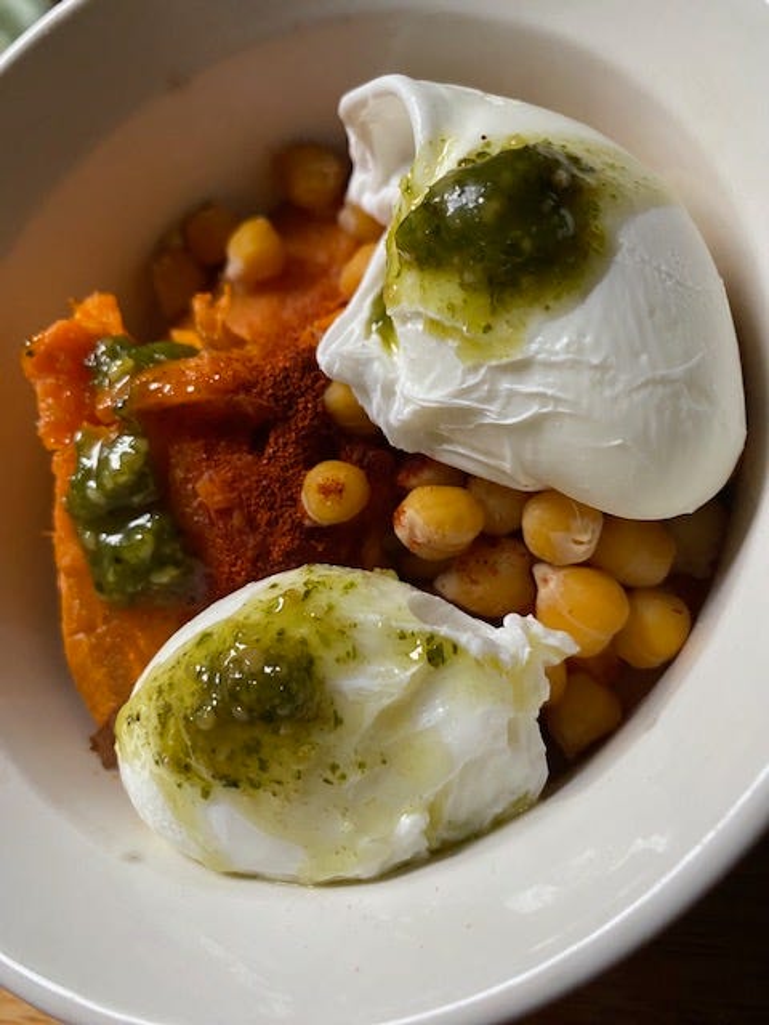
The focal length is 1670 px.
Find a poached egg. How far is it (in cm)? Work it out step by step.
Pixel: (334, 726)
Edge pixels: (119, 755), (545, 697)
Size in the image = √((545 − 119)² + (755 − 697)²) = 430 px
Real size ≈ 6.5 cm
Distance = focal length × real size ÷ size in the image = 1670 × 6.5 ÷ 430 = 25.2 cm
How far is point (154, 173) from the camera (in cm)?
31.7
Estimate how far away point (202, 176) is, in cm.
32.3
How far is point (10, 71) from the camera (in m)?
0.30
